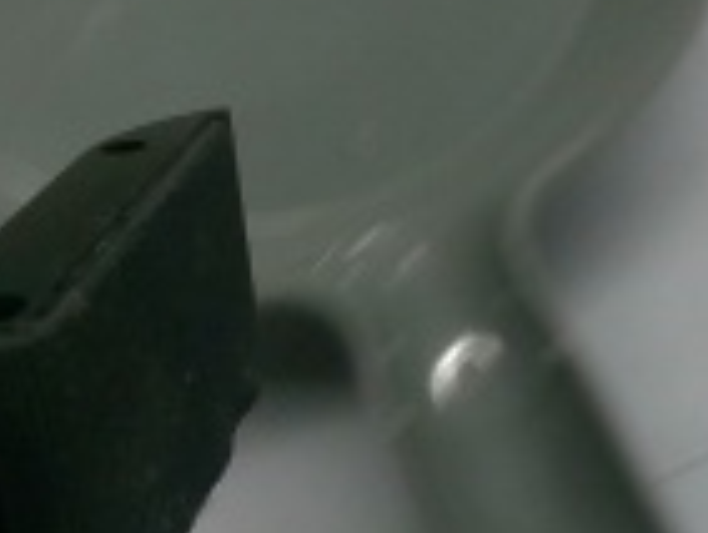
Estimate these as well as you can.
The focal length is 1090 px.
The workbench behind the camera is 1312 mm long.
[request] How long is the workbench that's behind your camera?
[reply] The workbench is 1312 mm long.
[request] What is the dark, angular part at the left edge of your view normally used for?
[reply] Gripping and holding objects
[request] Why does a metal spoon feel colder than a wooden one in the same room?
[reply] Metal conducts heat away from your skin faster than wood does, so it feels colder.
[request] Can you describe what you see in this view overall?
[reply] A smooth grey-green object with a wide body narrowing into a handle-like part fills much of the view, over a pale surface. A dark, angular gripper finger reaches in from the left. The picture is dim and rather blurry.
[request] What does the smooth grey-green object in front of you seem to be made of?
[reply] It seems to be made of slightly shiny plastic.
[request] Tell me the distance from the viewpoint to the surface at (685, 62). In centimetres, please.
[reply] 17.9
